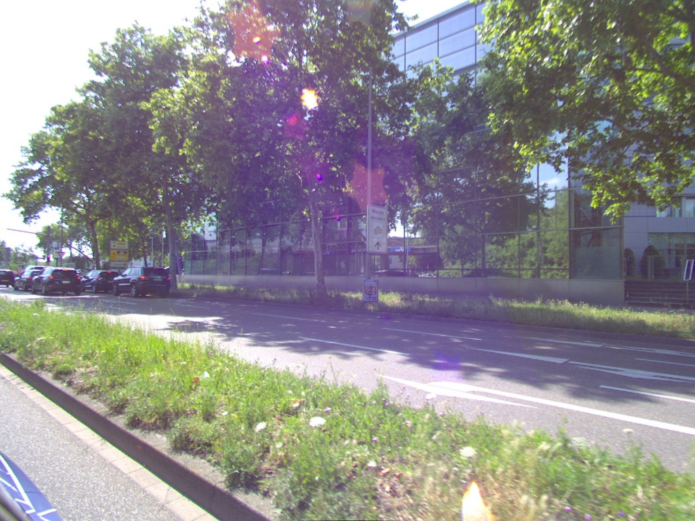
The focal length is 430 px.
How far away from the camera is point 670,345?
9.95 meters

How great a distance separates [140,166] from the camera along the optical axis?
24.8 m

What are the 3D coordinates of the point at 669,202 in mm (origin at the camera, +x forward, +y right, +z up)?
(14248, 10741, 1862)

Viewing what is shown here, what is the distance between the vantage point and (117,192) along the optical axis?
1195 inches

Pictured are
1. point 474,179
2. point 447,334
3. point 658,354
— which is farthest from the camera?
point 474,179

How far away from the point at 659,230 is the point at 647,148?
28.3m

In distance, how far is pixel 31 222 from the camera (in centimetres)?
4090

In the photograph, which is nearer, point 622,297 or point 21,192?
point 622,297

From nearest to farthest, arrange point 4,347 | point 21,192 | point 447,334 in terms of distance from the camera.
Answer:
point 4,347, point 447,334, point 21,192

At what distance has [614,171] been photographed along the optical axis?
14422 millimetres

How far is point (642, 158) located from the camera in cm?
1334

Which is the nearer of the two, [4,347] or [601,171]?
[4,347]

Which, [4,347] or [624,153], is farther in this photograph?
[624,153]

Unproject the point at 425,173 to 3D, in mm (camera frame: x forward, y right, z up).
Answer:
(20350, 3718, 3966)

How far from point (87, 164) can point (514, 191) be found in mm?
27069

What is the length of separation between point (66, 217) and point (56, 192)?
18.2 ft

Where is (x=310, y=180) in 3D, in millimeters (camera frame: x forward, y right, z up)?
(20861, -1769, 3750)

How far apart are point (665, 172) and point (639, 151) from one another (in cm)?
114

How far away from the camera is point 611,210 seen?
50.5 ft

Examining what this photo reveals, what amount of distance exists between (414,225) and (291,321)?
75.2ft

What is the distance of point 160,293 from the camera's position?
2576 centimetres

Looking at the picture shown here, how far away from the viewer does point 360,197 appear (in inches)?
794

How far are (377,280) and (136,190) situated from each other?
59.2 feet
